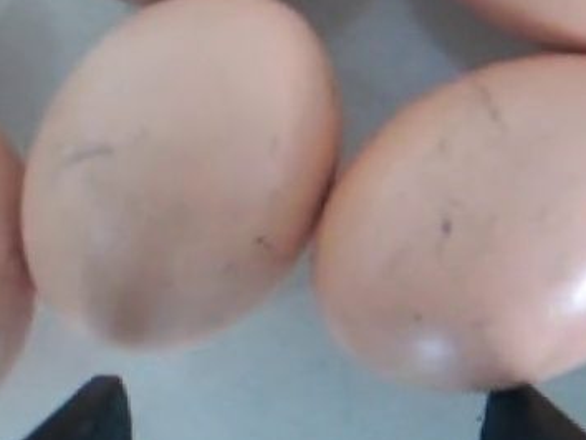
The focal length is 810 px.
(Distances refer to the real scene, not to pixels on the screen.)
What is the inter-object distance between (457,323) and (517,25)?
0.042m

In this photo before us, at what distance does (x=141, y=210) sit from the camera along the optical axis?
0.344 feet

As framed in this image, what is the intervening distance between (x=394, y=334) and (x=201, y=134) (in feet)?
0.116

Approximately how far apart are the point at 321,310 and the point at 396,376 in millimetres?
14

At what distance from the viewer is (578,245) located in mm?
96

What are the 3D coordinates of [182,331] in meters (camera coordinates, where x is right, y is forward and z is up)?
(-0.015, 0.111, -0.015)

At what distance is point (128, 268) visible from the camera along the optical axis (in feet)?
0.348

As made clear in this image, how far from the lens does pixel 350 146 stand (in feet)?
0.478

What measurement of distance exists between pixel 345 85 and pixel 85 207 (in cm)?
5.8

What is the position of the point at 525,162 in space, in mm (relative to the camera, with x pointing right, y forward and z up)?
(28, 98, 7)

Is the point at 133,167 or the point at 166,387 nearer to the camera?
the point at 133,167

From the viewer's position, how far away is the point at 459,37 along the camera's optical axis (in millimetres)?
142

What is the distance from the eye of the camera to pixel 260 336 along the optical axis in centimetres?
15.0

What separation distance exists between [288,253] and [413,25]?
0.182 ft

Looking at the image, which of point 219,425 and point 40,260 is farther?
point 219,425

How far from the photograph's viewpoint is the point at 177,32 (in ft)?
0.360

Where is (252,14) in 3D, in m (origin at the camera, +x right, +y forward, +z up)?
(-0.005, 0.111, 0.028)

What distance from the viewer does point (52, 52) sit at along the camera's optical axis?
159 mm

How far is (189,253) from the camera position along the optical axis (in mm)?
105
